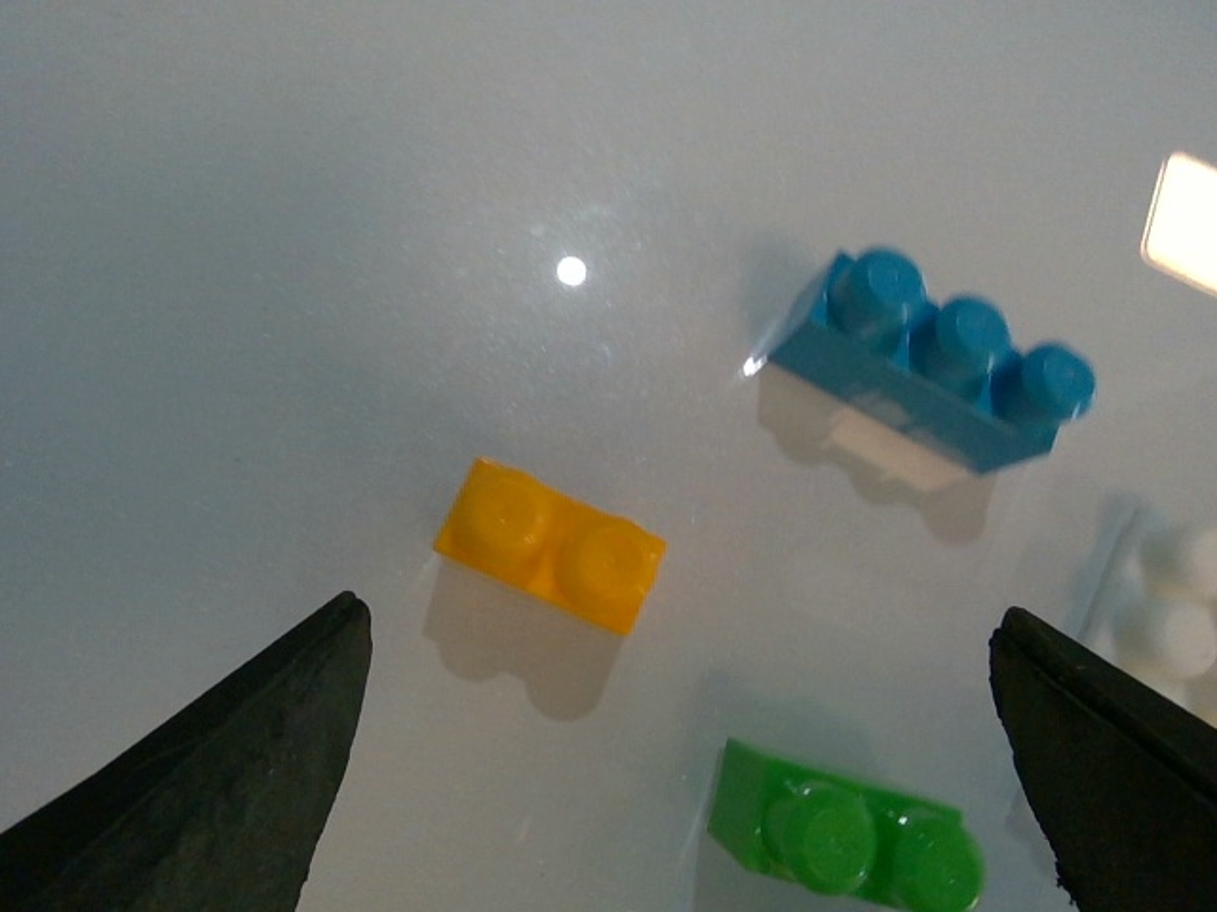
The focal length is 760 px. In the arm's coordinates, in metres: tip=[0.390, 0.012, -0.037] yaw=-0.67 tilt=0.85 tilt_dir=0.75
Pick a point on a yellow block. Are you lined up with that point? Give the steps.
Yellow block: pixel (518, 531)
Where the gripper would land if lowered vertically: (542, 674)
Error right in the picture ≈ -0.015 m
Error up in the picture ≈ 0.034 m
Picture right, in the arm's axes = (cos(yaw), sin(yaw)) = (cos(-0.67), sin(-0.67)) = (0.784, -0.621)
Picture up, in the arm's axes = (-sin(yaw), cos(yaw)) = (0.621, 0.784)
Move = error right * picture right + error up * picture up = -0.015 * (0.784, -0.621) + 0.034 * (0.621, 0.784) = (0.009, 0.036) m
Target = tip + move = (0.390, 0.012) + (0.009, 0.036) = (0.399, 0.048) m
Distance to move = sqrt(0.009^2 + 0.036^2) = 0.037 m
Lined up (within 0.02 m)? 0.037 >= 0.02, so no
